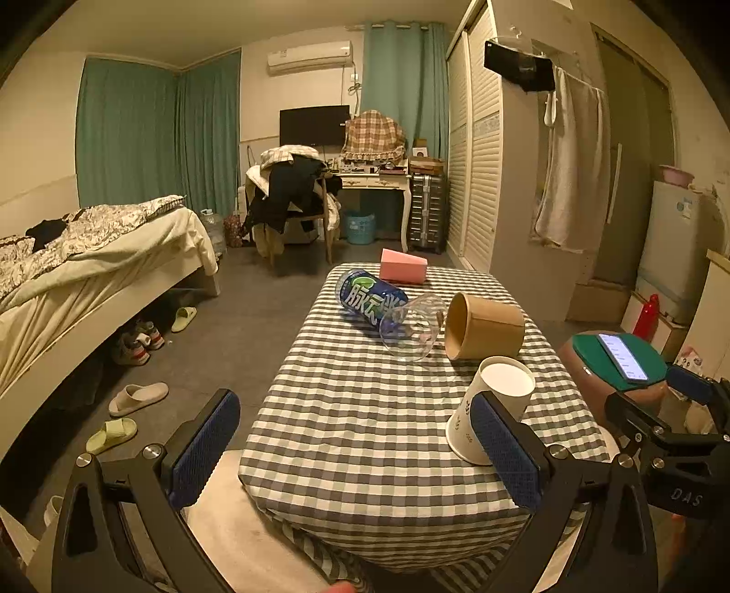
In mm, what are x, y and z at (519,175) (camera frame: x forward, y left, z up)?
(1045, -780, 647)

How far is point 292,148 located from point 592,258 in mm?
1971

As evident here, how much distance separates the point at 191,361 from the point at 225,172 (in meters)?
2.601

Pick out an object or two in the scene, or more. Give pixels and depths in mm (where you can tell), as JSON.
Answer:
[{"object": "brown cup", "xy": [485, 326], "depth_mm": 298}, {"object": "pink box", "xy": [403, 267], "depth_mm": 544}, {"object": "bed", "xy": [91, 260]}, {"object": "clear glass", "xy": [413, 326]}, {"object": "blue bottle", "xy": [367, 299], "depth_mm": 387}]

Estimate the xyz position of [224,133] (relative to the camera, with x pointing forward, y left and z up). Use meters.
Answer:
(2.506, 1.501, 2.059)

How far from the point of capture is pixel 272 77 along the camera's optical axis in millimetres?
2111

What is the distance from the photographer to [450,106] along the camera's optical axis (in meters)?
2.021

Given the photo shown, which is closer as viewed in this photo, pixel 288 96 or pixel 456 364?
pixel 456 364

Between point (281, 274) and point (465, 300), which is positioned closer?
point (465, 300)

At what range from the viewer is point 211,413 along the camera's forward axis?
3.36 inches

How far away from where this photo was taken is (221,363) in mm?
1082

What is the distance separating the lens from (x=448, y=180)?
235.6cm

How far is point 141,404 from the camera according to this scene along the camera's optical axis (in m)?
0.802

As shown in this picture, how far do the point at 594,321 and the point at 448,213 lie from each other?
158.4 centimetres

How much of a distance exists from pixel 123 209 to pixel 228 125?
203.1cm

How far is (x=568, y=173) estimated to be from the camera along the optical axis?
92.2 centimetres

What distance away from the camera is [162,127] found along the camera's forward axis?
2176 millimetres

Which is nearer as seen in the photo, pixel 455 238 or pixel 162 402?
pixel 162 402
